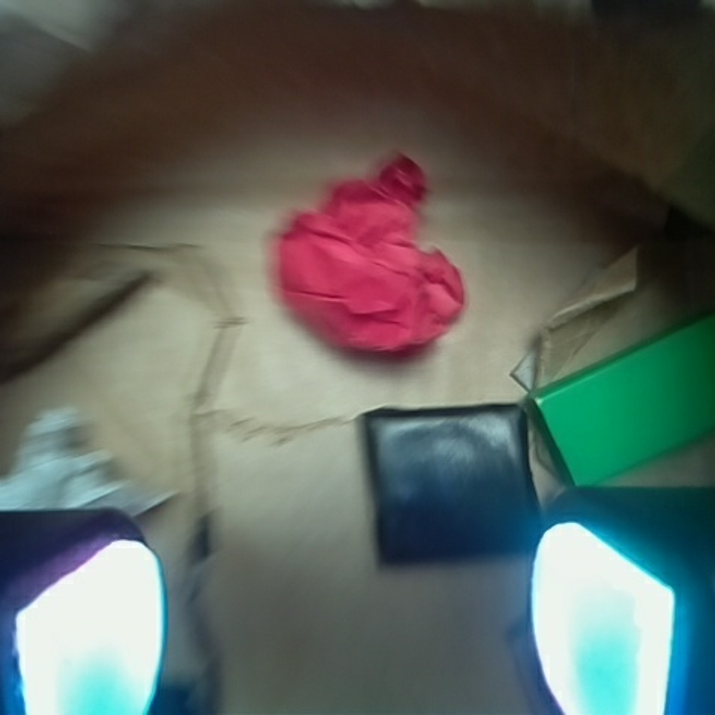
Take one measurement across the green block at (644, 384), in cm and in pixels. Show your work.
True size: about 3.0 cm
Endpoints: (629, 349), (672, 448)
Size in the image = sqrt((672 - 629)^2 + (448 - 349)^2) = 108 px
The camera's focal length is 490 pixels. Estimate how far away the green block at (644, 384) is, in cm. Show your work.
Distance from the camera = focal length * true size / size in the image = 490 * 3.0 / 108 = 13.6 cm
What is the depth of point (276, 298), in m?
0.160
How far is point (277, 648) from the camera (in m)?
0.145
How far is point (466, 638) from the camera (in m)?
0.142
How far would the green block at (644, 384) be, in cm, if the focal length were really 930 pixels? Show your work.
Distance from the camera = focal length * true size / size in the image = 930 * 3.0 / 108 = 25.8 cm
